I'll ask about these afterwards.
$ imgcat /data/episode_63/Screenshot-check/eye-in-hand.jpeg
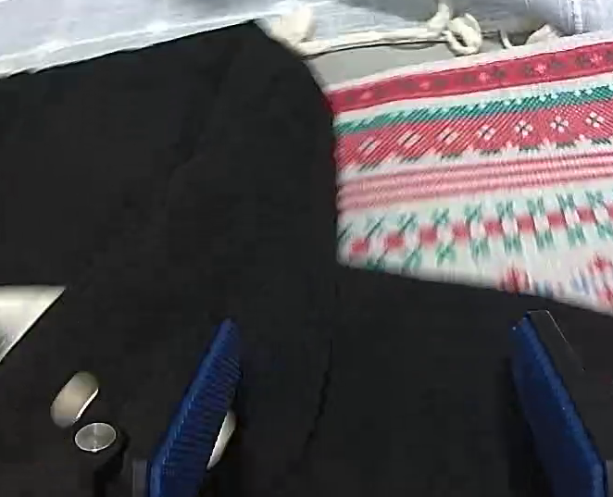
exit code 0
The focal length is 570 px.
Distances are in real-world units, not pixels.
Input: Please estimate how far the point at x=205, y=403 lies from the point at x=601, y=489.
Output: about 6.6 cm
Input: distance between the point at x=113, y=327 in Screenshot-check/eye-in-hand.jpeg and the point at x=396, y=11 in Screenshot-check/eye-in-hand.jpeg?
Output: about 17.0 cm
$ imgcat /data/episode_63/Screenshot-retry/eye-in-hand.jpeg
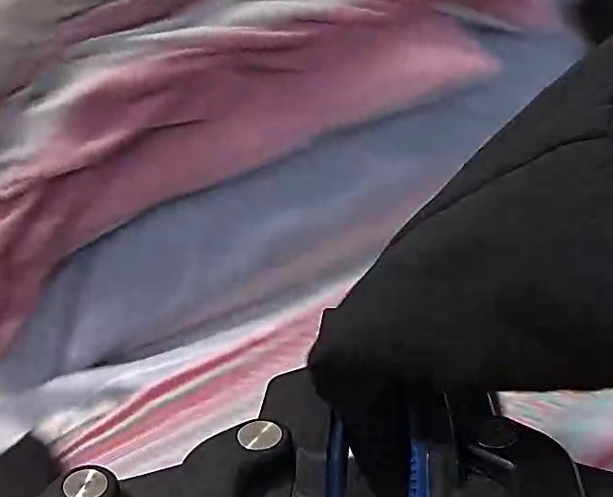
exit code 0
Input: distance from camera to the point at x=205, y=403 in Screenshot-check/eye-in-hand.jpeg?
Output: about 9.8 cm
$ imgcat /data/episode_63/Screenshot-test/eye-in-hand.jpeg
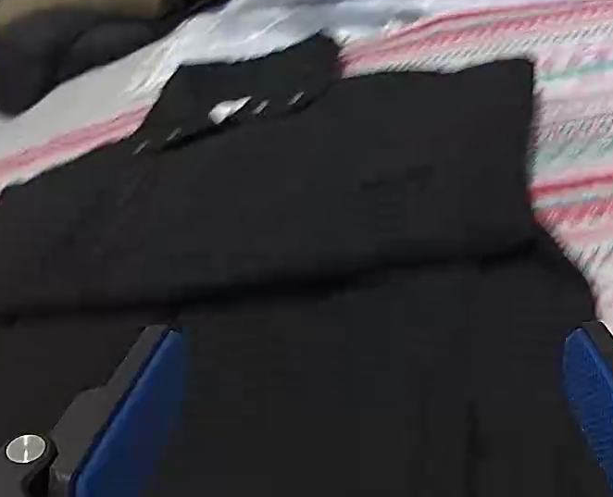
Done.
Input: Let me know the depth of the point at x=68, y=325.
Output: about 43.5 cm
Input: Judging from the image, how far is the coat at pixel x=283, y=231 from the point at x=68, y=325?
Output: about 19.4 cm
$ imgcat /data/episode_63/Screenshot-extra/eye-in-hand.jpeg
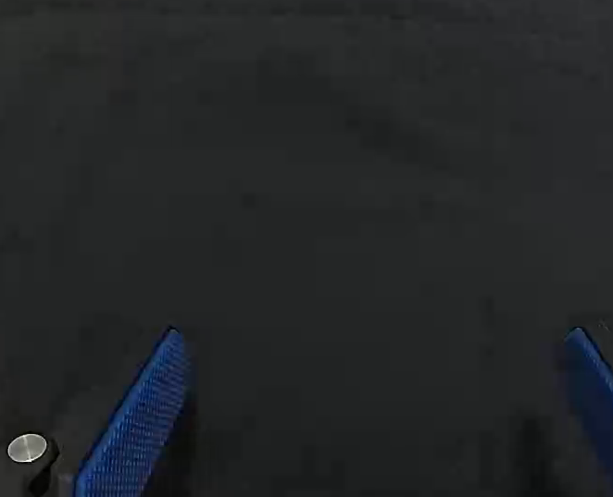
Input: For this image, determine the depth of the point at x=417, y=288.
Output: about 17.9 cm
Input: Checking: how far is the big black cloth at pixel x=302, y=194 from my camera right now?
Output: about 19.8 cm
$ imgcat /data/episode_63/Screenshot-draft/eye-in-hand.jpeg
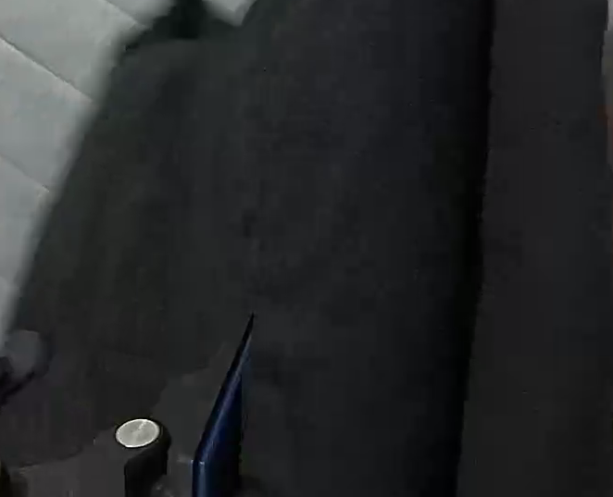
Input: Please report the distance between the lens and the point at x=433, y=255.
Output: about 9.1 cm
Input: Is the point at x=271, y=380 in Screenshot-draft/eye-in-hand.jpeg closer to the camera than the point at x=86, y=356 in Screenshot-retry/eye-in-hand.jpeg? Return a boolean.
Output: true
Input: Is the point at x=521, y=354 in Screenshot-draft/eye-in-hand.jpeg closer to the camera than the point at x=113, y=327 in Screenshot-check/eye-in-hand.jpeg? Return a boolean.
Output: true
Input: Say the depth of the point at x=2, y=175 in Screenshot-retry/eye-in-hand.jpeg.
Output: about 56.3 cm
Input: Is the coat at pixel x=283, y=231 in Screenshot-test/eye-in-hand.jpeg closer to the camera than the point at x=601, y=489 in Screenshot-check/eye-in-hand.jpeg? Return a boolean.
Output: false
